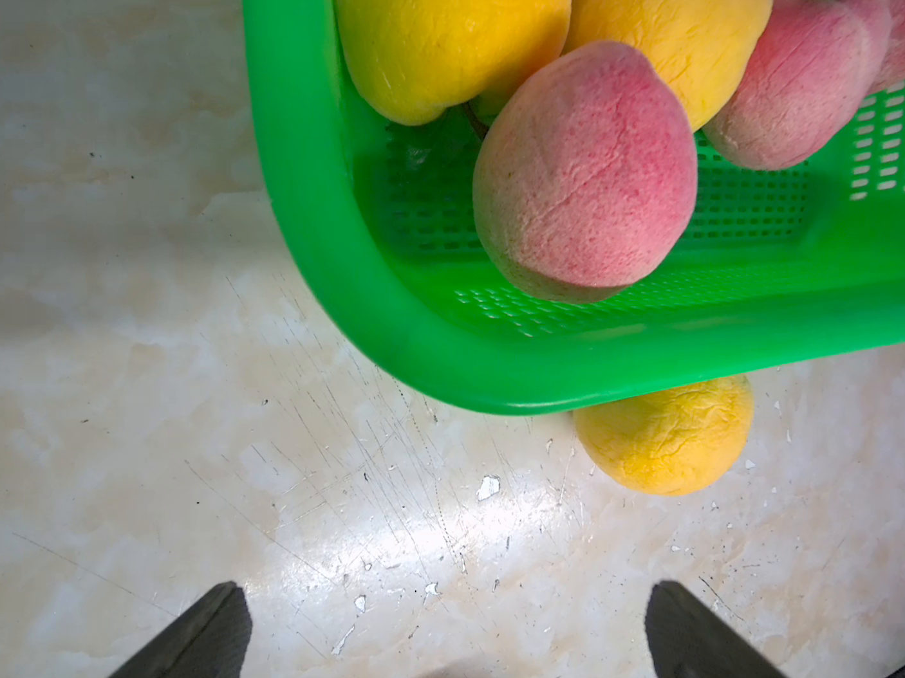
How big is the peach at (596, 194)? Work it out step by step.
True span ≈ 6.5 cm
Edges: (517, 91), (653, 268)
Span in the image = sqrt((653 - 517)^2 + (268 - 91)^2) = 223 px
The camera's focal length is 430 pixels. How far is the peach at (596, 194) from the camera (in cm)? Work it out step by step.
Depth = focal length * true span / span in the image = 430 * 6.5 / 223 = 12.5 cm
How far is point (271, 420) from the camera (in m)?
0.18
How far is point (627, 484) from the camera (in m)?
0.20
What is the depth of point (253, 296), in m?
0.17
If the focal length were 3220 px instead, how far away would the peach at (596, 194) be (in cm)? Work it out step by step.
Depth = focal length * true span / span in the image = 3220 * 6.5 / 223 = 93.9 cm
